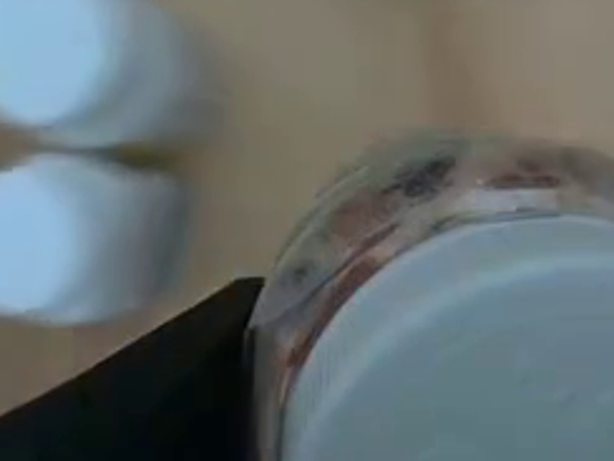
Input: which is deeper pixel x=81, y=333 or pixel x=94, y=449
Output: pixel x=81, y=333
Input: How far apart are pixel x=94, y=386 and pixel x=376, y=288 in real space, point to point?
Output: approx. 0.028 meters
Input: Depth estimate for pixel x=94, y=386, please.
Output: approx. 0.078 meters
Input: For this image, determine the depth of pixel x=338, y=225.
Output: approx. 0.085 meters
Input: How far does pixel x=429, y=248 lie from the point of view of this shot?
Output: approx. 0.067 meters
Input: Pixel x=376, y=288: less than 0.2 meters from camera? Reply YES or NO.
Output: YES
Input: What's the as-the-crow-flies distance from pixel x=429, y=248 to pixel x=157, y=346?
Output: approx. 0.033 meters
Input: Estimate depth: pixel x=157, y=346.
Output: approx. 0.087 meters
